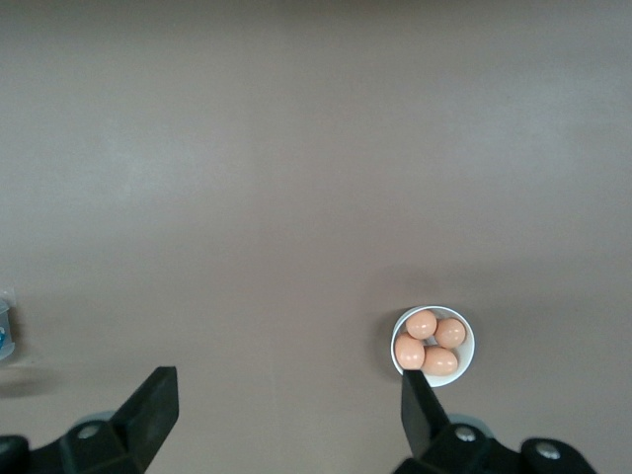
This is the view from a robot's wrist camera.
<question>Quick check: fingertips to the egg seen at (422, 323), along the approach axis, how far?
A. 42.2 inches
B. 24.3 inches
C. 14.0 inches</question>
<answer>C. 14.0 inches</answer>
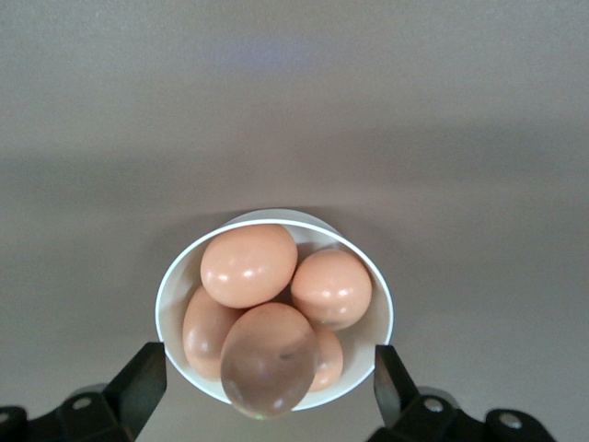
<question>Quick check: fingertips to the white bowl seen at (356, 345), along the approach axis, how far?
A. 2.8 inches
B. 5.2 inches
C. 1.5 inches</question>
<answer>C. 1.5 inches</answer>
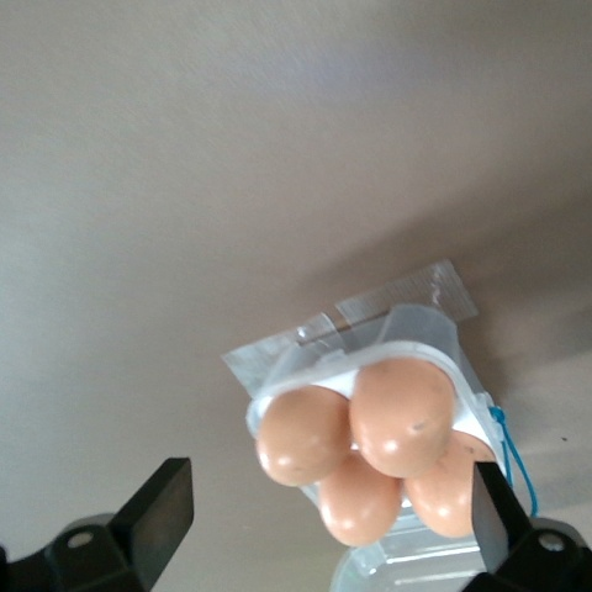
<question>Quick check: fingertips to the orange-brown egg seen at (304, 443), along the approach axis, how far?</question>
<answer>0.5 inches</answer>
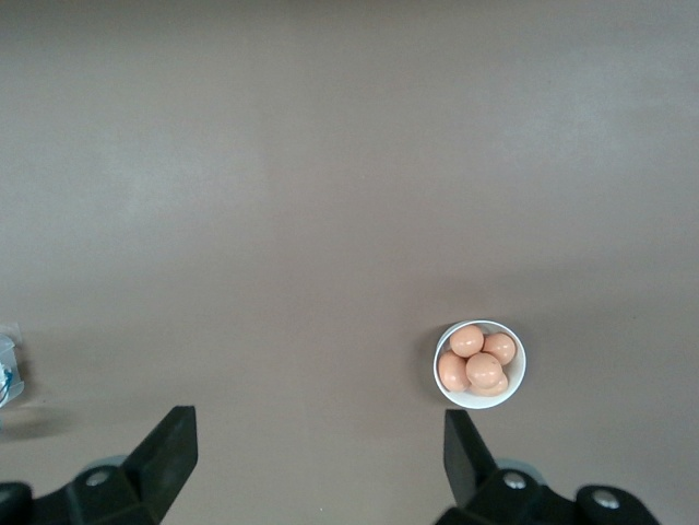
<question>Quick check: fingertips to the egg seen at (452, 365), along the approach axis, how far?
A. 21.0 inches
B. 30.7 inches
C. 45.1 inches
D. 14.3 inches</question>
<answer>D. 14.3 inches</answer>
